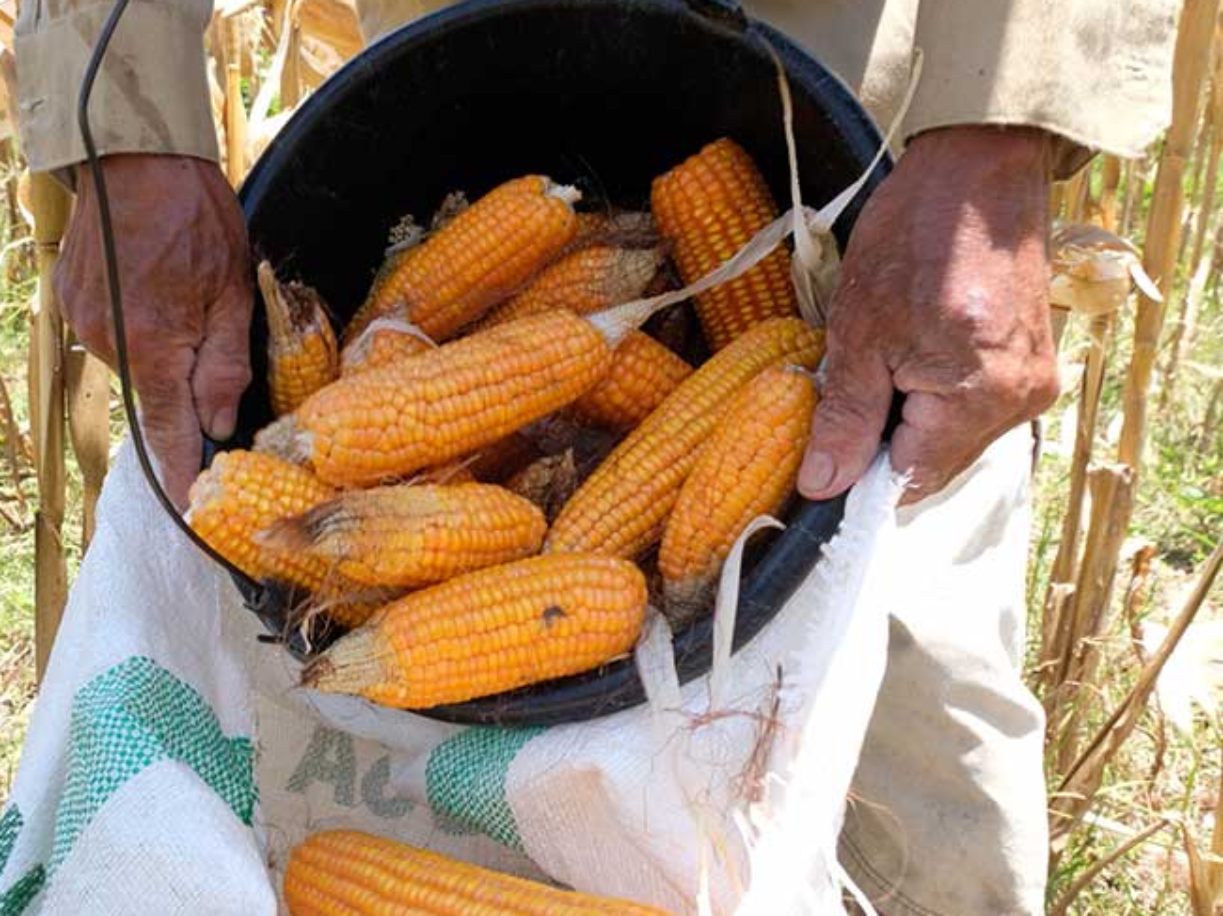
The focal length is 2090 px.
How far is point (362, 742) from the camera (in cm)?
114.9
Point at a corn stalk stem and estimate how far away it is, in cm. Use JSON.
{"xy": [47, 414], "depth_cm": 135.1}
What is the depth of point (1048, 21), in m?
0.979
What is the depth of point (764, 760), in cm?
96.5
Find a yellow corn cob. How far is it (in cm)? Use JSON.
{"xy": [488, 632], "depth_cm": 99.4}
